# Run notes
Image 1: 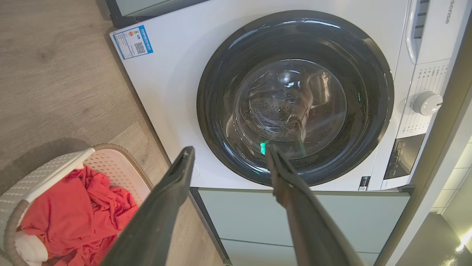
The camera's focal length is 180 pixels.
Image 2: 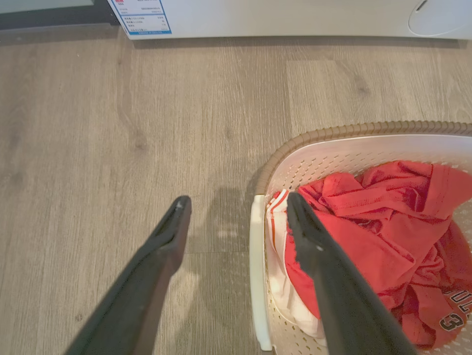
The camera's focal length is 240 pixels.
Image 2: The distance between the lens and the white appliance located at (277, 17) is 34 centimeters.
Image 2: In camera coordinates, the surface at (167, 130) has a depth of 38 centimeters.
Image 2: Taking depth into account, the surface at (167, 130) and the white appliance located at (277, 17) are 24 centimeters apart.
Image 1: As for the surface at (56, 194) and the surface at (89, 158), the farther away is the surface at (89, 158).
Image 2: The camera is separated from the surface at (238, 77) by 40 centimeters.
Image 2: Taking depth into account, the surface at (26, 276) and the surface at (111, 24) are 43 centimeters apart.
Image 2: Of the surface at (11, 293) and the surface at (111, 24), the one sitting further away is the surface at (111, 24).
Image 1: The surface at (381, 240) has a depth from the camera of 74 centimeters.
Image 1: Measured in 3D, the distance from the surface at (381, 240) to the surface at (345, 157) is 56 centimeters.
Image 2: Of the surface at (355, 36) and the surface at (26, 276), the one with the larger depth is the surface at (355, 36).
